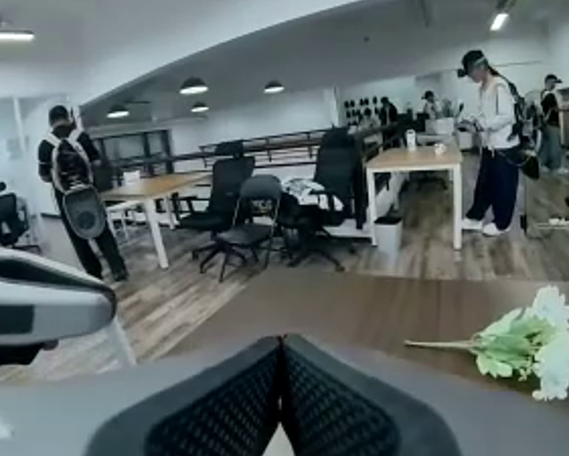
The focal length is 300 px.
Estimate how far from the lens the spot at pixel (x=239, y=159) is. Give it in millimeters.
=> Estimated at 2996mm.
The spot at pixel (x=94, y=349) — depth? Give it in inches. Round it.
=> 71in.
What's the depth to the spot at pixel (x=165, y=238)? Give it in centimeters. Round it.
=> Estimated at 379cm.
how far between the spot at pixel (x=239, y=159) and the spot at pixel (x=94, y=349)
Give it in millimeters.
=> They're about 2083mm apart.
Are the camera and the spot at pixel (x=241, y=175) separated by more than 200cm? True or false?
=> True
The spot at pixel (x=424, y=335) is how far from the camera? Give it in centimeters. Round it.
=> Depth: 54cm.
